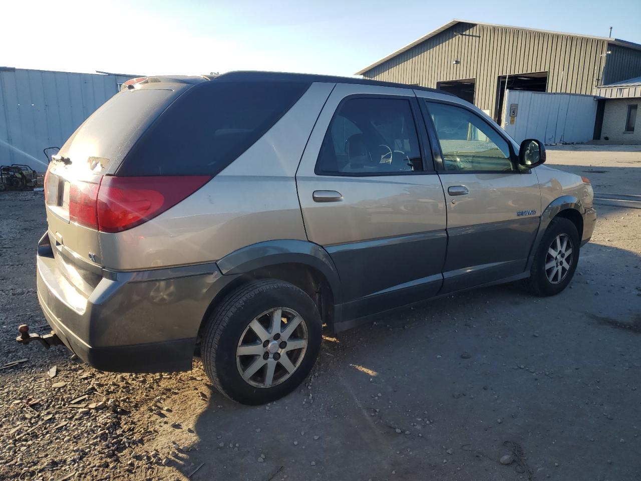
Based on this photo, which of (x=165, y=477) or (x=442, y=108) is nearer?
(x=165, y=477)

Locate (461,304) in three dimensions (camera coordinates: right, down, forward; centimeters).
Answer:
(134, 61, 457)

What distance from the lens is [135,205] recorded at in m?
2.33

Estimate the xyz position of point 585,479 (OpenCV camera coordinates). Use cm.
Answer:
(129, 117, 235)

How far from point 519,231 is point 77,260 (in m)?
3.46

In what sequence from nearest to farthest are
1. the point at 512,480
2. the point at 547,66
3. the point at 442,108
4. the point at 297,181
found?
1. the point at 512,480
2. the point at 297,181
3. the point at 442,108
4. the point at 547,66

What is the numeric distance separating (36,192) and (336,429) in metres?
10.9

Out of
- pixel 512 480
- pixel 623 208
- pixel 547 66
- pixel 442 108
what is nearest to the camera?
pixel 512 480

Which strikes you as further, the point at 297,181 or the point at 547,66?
the point at 547,66

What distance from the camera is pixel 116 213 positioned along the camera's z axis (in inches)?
91.1

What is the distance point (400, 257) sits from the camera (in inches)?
135

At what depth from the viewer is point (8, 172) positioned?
11602 mm

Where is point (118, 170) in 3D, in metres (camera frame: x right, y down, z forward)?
(-0.99, -0.35, 2.37)

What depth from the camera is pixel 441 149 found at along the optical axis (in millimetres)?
3682

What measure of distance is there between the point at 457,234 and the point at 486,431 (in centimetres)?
152

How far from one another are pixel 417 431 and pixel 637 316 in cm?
277

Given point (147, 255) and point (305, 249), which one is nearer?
point (147, 255)

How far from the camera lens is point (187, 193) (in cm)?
246

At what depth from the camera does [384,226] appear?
3266 millimetres

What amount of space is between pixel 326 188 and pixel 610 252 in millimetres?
4924

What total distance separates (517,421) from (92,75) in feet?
47.8

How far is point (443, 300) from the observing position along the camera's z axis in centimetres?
465

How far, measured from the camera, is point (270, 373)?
114 inches
